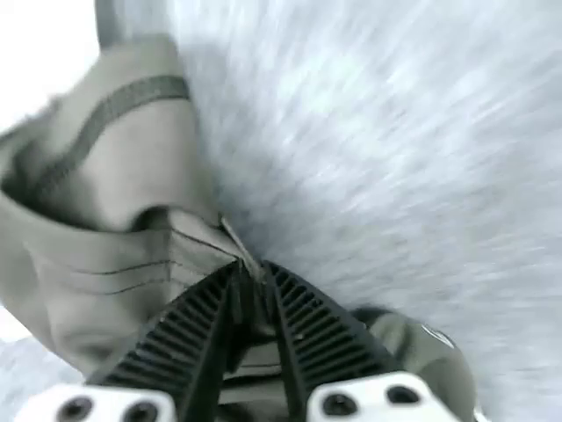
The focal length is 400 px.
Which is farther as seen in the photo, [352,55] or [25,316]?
[25,316]

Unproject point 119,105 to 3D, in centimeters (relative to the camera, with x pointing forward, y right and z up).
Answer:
(12.3, -4.7, 3.1)

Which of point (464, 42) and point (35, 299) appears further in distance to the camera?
point (35, 299)

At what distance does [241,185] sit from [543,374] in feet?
0.587

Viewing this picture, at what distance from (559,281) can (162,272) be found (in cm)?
16.4

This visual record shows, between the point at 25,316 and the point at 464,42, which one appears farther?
the point at 25,316

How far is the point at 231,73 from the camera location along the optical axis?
5.06 inches

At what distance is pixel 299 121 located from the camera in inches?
5.36

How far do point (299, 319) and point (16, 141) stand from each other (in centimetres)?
10.7

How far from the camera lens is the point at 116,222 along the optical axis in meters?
0.136

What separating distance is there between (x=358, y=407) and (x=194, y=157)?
0.091m

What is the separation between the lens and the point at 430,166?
143 mm

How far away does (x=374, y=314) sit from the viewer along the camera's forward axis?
0.580ft

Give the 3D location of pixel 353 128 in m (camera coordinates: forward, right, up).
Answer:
(0.137, 0.028, 0.027)

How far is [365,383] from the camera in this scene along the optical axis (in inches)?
2.99

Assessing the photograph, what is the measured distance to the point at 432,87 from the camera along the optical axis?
0.426 ft

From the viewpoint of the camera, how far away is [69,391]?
74 millimetres

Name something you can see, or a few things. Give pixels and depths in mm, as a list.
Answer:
- olive green shirt (115, 193): 133 mm
